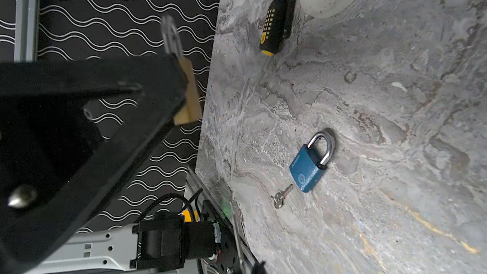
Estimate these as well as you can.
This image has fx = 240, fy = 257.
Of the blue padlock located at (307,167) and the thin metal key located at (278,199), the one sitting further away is the thin metal key.
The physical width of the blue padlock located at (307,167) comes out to 0.03m.
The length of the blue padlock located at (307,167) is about 0.06m.
